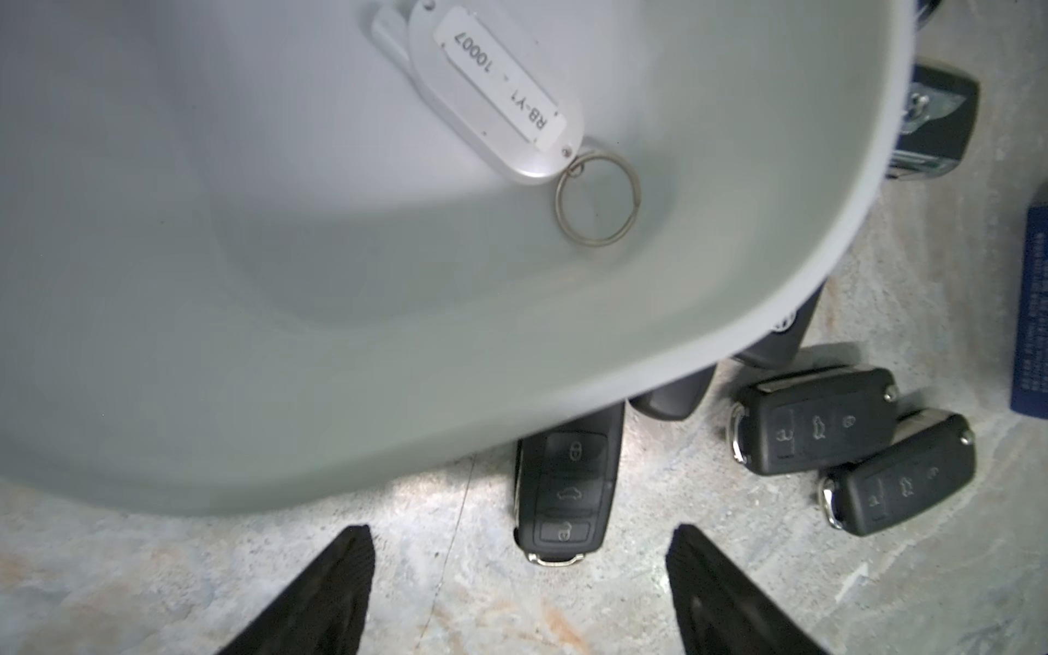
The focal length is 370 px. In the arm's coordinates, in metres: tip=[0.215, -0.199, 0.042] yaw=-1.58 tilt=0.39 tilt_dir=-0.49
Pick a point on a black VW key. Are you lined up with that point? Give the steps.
Black VW key: at (569, 458)
Going straight down, the gripper lands at: (498, 470)
Offset right in the image ≈ 0.022 m
Offset up in the image ≈ 0.009 m
Image right, in the arm's axes = (cos(yaw), sin(yaw)) = (cos(-1.58), sin(-1.58)) = (-0.009, -1.000)
Image up, in the arm's axes = (-sin(yaw), cos(yaw)) = (1.000, -0.009)
Move = offset right × image right + offset up × image up = 0.022 × (-0.009, -1.000) + 0.009 × (1.000, -0.009) = (0.009, -0.022) m
Goal = tip + move = (0.215, -0.199) + (0.009, -0.022) = (0.224, -0.221) m
Length of the move = √(0.009² + (-0.022)²) = 0.024 m
Lined up (within 0.02 m)? 0.024 ≥ 0.02, so no
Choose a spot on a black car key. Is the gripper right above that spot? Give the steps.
Black car key: at (816, 419)
Going straight down, the gripper lands at: (498, 470)
Offset right in the image ≈ 0.116 m
Offset up in the image ≈ 0.016 m
Image right, in the arm's axes = (cos(yaw), sin(yaw)) = (cos(-1.58), sin(-1.58)) = (-0.009, -1.000)
Image up, in the arm's axes = (-sin(yaw), cos(yaw)) = (1.000, -0.009)
Move = offset right × image right + offset up × image up = 0.116 × (-0.009, -1.000) + 0.016 × (1.000, -0.009) = (0.015, -0.116) m
Goal = tip + move = (0.215, -0.199) + (0.015, -0.116) = (0.230, -0.315) m
Length of the move = √(0.015² + (-0.116)²) = 0.117 m
Lined up (within 0.02 m)? 0.117 ≥ 0.02, so no
